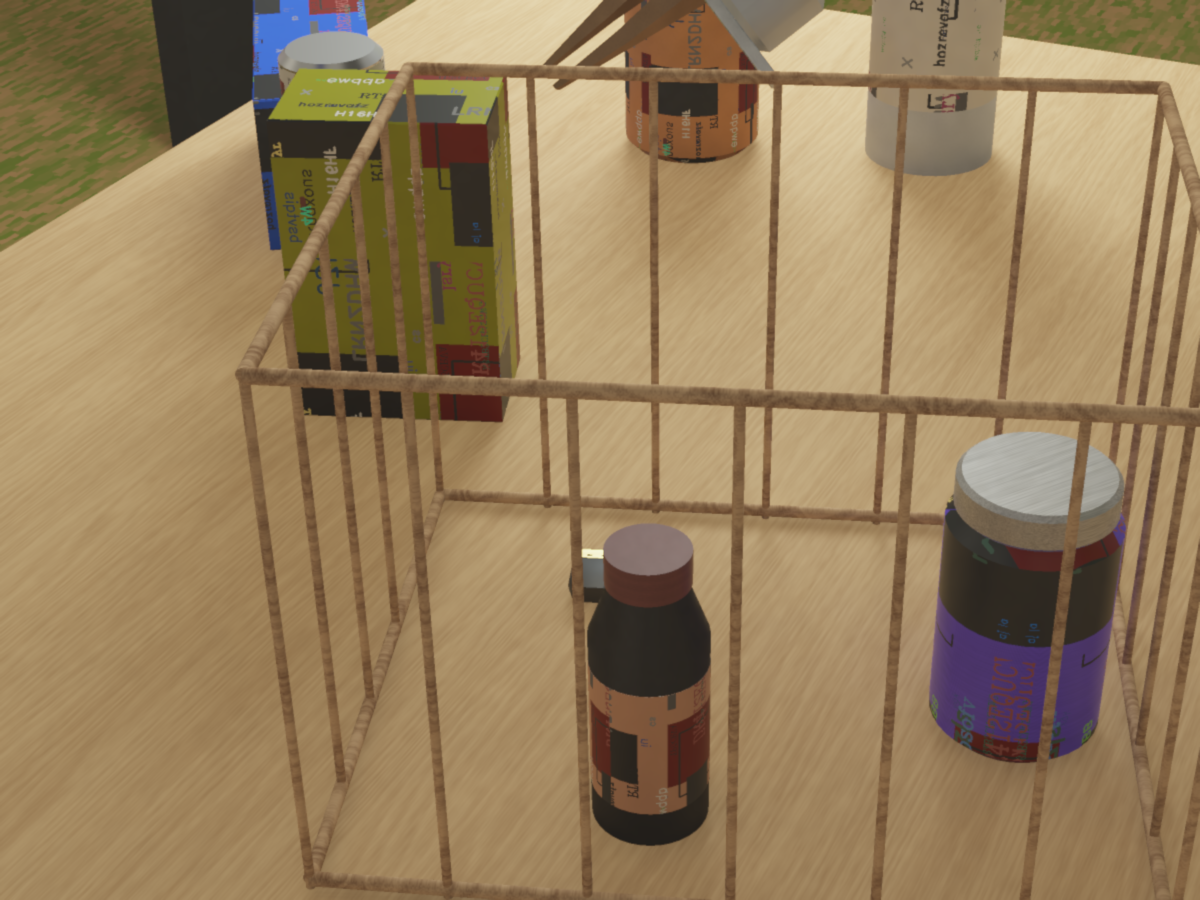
foreground pick, the box @ (453,225) vs the bottle @ (649,690)	the bottle
depth of pixel (582,248)	110.7 centimetres
pixel (663,433)–the jar @ (1020,594) distance	27.9 centimetres
nearer the camera, the jar @ (1020,594) or pixel (381,193)	the jar @ (1020,594)
distance camera to pixel (651,741)	68.2 centimetres
camera range gap pixel (589,230) over pixel (523,770)	38.3 centimetres
nearest to cam (pixel (553,272)|pixel (663,433))	pixel (663,433)
